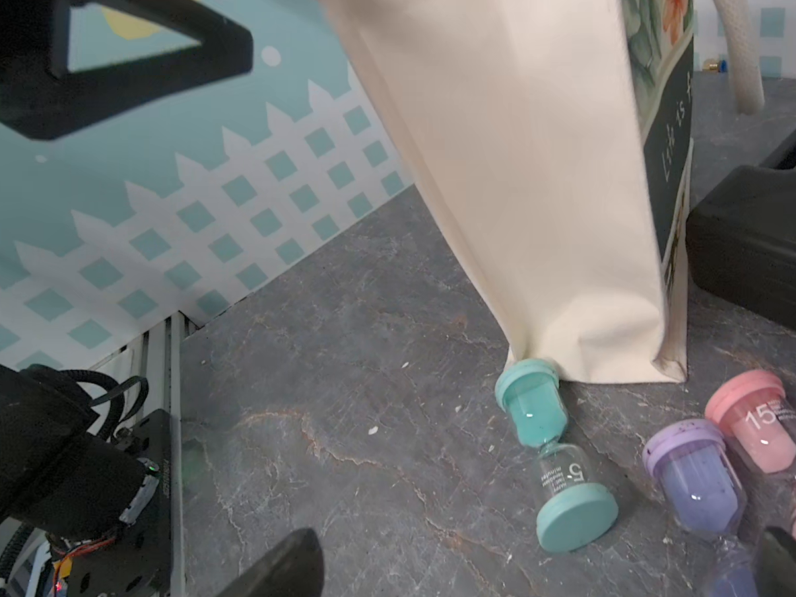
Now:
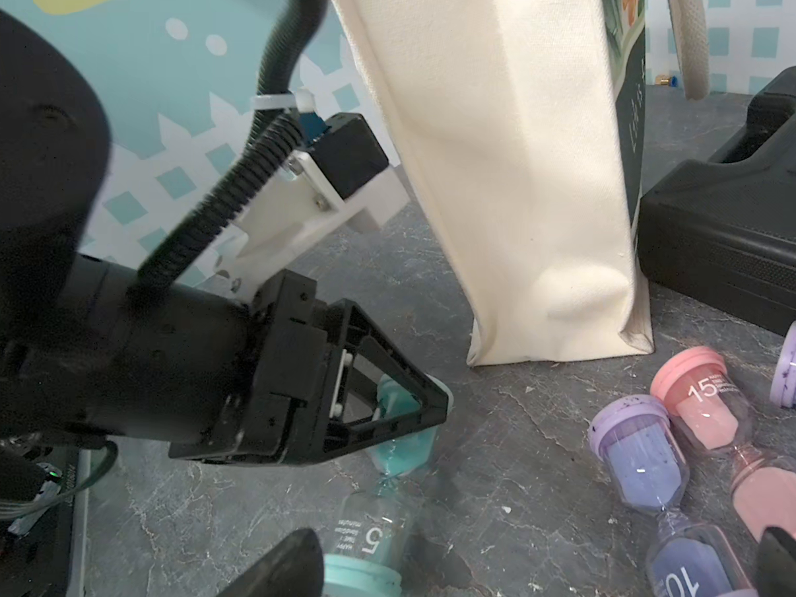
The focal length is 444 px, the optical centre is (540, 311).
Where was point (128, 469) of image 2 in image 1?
[214, 466]
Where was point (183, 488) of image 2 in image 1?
[262, 486]
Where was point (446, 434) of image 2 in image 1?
[500, 445]
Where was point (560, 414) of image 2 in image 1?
[612, 428]
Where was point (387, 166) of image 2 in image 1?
moved
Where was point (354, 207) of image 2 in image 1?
moved
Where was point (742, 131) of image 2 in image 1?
out of view
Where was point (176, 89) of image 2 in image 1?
[237, 101]
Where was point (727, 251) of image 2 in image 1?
[785, 267]
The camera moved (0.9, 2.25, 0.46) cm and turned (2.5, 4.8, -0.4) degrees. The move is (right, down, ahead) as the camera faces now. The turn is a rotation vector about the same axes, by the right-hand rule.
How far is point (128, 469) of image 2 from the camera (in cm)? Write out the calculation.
Same point in image 1: (214, 466)
Lens distortion: small, but non-square pixels can throw off triangulation
Depth: about 34.2 cm
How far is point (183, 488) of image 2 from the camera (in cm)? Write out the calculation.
Same point in image 1: (262, 486)
Lens distortion: small, but non-square pixels can throw off triangulation
Depth: about 31.5 cm
